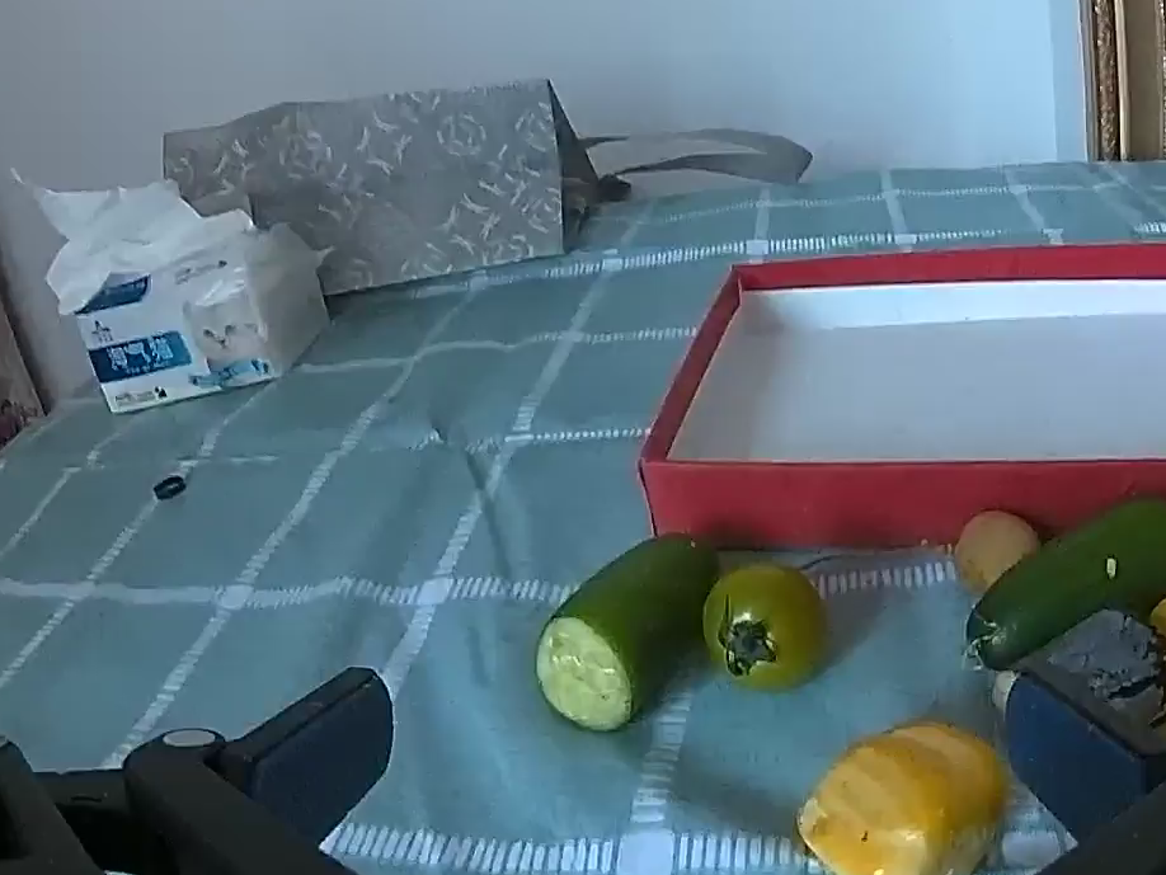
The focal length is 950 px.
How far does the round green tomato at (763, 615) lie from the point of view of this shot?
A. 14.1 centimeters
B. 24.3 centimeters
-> B. 24.3 centimeters
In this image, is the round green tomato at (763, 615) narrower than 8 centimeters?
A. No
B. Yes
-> B. Yes
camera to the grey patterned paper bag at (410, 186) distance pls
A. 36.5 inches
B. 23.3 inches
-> B. 23.3 inches
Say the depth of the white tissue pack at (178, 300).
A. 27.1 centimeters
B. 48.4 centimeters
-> B. 48.4 centimeters
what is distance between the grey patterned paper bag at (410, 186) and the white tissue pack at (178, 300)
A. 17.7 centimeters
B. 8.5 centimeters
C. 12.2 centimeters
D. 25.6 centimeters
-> A. 17.7 centimeters
